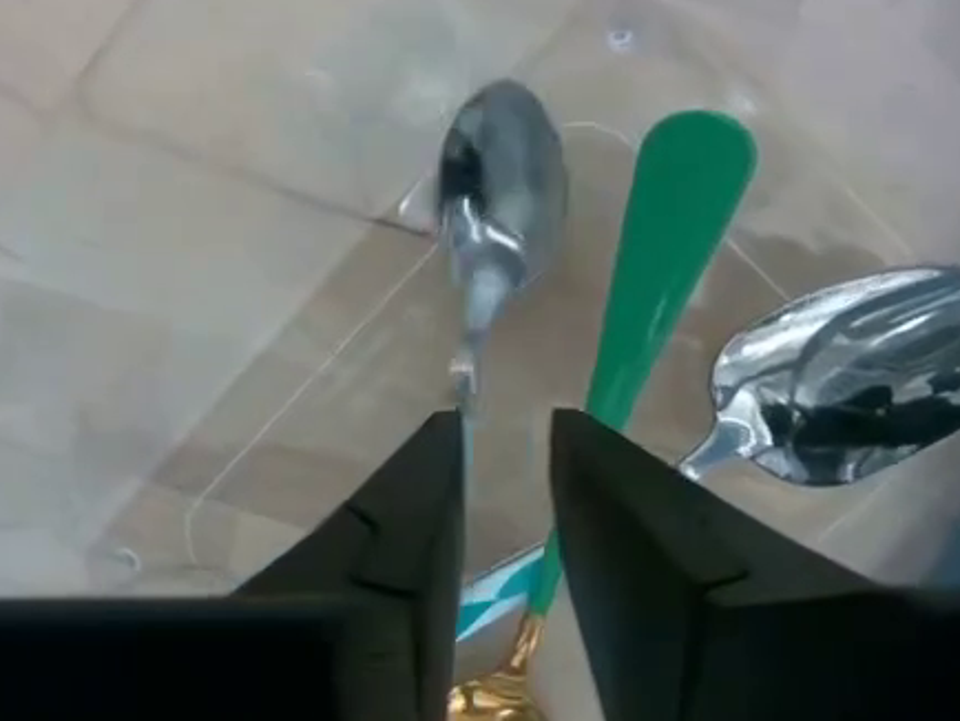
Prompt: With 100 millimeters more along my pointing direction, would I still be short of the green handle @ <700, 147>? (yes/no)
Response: no

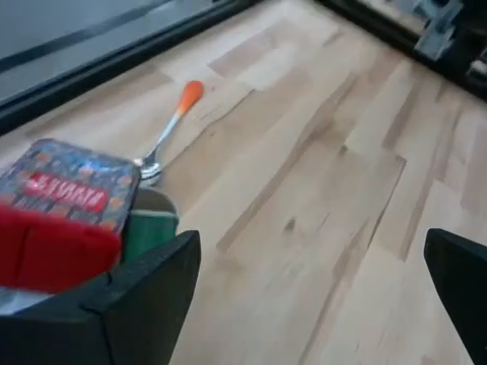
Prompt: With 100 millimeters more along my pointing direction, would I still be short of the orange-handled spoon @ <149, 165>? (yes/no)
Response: yes

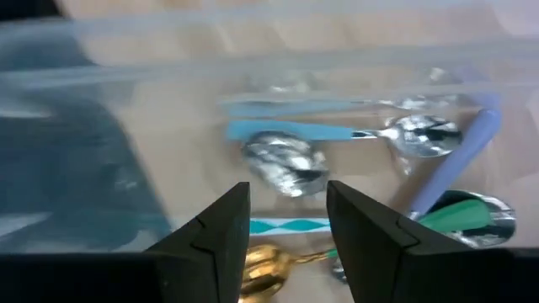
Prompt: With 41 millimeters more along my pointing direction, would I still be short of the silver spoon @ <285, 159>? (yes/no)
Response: yes

